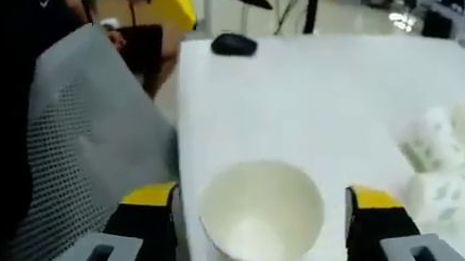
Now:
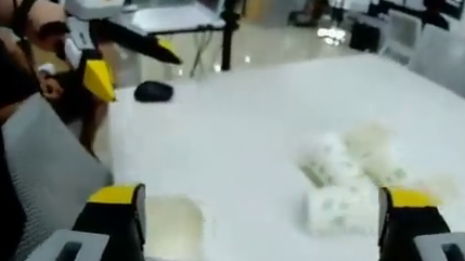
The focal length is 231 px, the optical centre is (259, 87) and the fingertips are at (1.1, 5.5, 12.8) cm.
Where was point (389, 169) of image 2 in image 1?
out of view
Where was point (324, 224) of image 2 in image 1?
[434, 215]
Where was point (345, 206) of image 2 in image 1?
[457, 197]
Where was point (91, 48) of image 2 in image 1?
out of view
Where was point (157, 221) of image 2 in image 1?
[241, 194]
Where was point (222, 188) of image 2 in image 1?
[317, 159]
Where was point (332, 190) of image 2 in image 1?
[442, 176]
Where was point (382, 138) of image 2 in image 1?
out of view
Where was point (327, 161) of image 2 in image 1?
[436, 142]
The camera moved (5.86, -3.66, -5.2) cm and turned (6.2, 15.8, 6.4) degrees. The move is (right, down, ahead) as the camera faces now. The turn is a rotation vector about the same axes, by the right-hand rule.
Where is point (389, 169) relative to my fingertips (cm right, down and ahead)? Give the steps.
In image 1: out of view, so can't triangulate
Depth ≈ 29.7 cm
Right of the camera ≈ 20.0 cm
Down from the camera ≈ 12.6 cm
From the fingertips = (right, down, depth) - fingertips = (20.0, 12.6, 29.7) - (1.1, 5.5, 12.8) = (18.9, 7.1, 16.9) cm
Between the fingers? no
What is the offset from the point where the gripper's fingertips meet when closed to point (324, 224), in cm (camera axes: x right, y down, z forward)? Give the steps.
In image 1: (434, 215)
Lens distortion: too large to triangulate
Depth ≈ 22.7 cm
Right of the camera ≈ 7.6 cm
Down from the camera ≈ 16.1 cm
From the fingertips = (right, down, depth) - fingertips = (7.6, 16.1, 22.7) - (1.1, 5.5, 12.8) = (6.5, 10.6, 9.9) cm
Between the fingers? no
